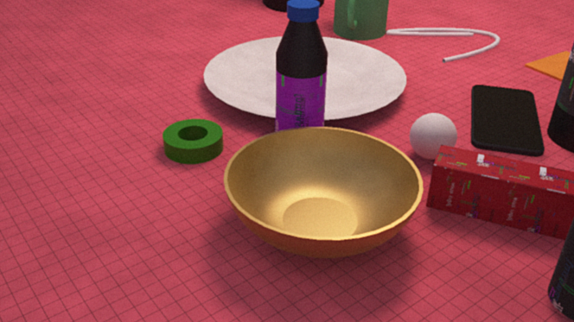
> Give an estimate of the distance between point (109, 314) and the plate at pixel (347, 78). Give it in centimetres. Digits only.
46.2
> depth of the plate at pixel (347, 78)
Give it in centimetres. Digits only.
76.4
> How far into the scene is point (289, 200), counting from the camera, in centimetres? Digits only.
53.3
